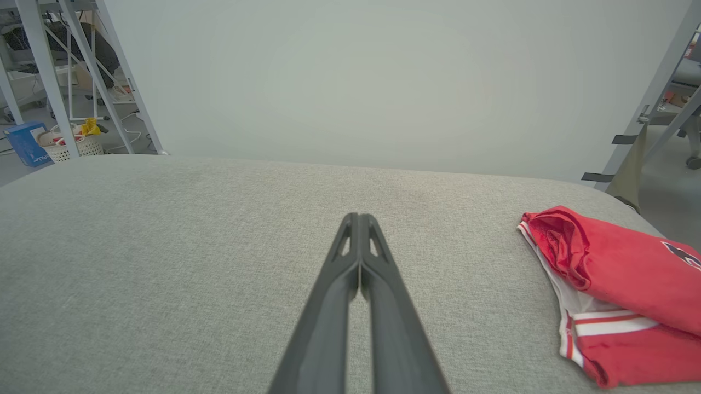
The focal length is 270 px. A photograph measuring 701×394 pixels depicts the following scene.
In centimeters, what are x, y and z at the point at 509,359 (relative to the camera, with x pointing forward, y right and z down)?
(19.8, 12.2, 12.5)

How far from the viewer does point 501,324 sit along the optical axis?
22.0cm

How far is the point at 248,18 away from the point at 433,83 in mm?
417

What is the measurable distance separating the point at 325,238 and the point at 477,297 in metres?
0.162

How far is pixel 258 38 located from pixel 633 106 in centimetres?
78.7

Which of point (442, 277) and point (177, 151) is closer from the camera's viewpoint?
point (442, 277)

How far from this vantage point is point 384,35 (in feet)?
1.740

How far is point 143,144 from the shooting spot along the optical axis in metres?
1.569

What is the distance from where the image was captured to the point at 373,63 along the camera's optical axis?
1.849 ft

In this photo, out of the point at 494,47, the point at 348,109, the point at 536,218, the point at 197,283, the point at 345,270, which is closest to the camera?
the point at 345,270

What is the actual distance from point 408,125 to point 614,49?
0.395 meters

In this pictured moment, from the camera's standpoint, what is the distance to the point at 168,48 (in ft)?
2.104

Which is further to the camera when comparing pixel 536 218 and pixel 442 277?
pixel 536 218

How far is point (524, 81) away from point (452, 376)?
0.561 metres

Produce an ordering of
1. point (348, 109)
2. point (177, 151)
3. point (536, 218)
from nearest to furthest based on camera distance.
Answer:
point (536, 218) < point (348, 109) < point (177, 151)

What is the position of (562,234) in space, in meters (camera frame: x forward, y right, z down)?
(0.269, 0.220, 0.041)

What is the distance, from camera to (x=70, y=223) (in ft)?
1.095

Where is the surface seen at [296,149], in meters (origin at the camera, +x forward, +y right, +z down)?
(0.726, -0.139, -0.123)

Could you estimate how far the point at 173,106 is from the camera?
2.415 feet

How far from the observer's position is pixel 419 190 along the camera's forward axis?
399mm

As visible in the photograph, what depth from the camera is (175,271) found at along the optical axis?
0.266 m

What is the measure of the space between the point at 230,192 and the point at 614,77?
2.352 ft

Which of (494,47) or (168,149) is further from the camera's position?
(168,149)
